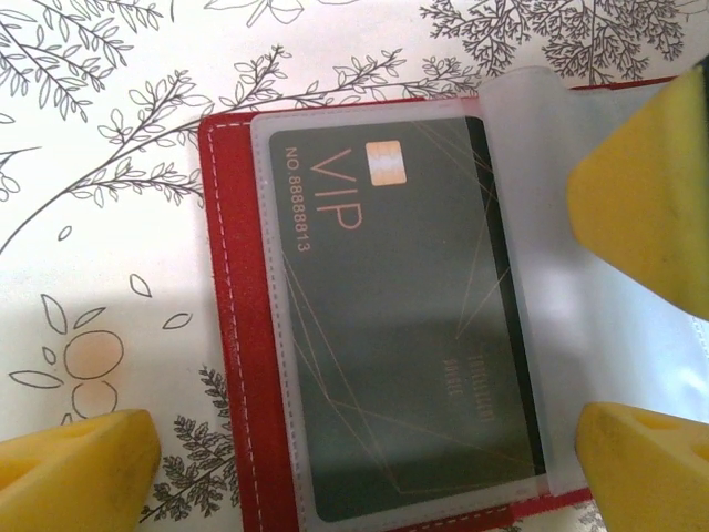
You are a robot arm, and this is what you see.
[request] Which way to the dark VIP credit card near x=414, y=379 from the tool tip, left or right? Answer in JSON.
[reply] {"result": "right"}
